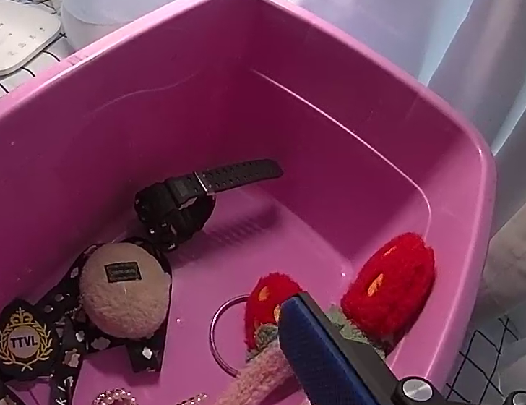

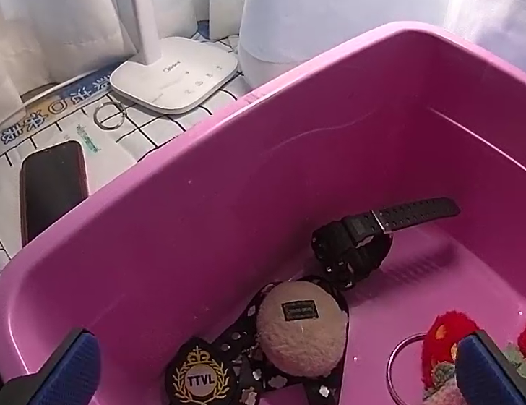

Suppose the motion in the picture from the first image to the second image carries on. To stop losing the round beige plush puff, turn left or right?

right

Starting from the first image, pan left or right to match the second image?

left

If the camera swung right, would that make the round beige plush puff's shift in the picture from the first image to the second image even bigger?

no

